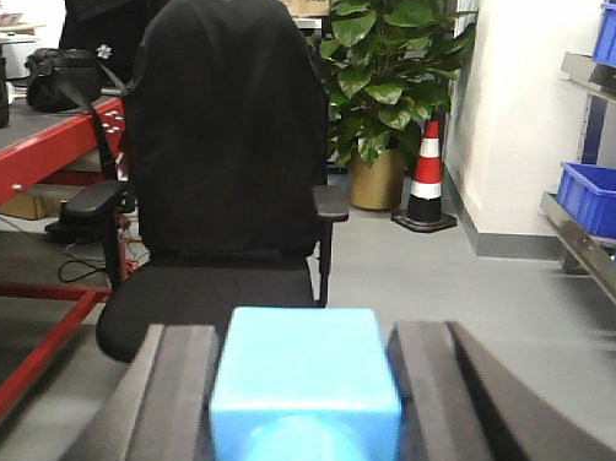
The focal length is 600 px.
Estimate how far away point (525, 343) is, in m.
2.018
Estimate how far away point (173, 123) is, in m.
1.488
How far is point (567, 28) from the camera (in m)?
2.290
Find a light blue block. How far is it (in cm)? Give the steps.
Location: (302, 401)
Edge pixels: (209, 412), (400, 412)
Apparent span = 400 − 209 = 191 px
Physical span ≈ 2.7 cm
Distance from the camera = focal length × physical span ÷ apparent span = 600 × 2.7 ÷ 191 = 8.5 cm
